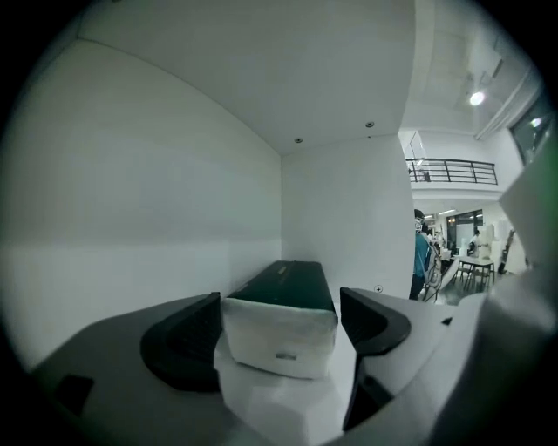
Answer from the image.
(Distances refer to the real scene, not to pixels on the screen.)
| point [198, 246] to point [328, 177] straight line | 22 cm |
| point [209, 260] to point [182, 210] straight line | 6 cm |
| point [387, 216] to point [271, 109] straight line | 23 cm |
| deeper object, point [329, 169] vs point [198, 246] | Point [329, 169] |
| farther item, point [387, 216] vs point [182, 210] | Point [387, 216] |
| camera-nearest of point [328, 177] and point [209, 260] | Point [209, 260] |
